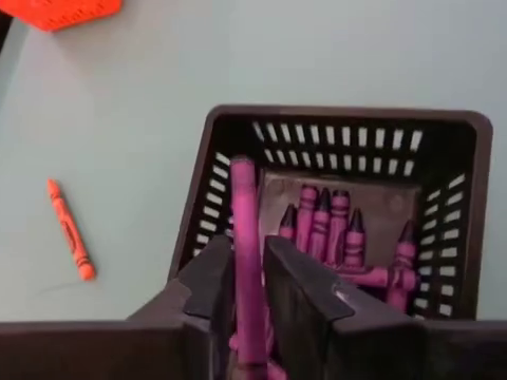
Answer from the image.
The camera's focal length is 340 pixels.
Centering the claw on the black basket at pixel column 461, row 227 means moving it 8.1 cm to the right and 0.1 cm up.
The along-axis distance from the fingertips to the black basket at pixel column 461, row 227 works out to 1.7 cm.
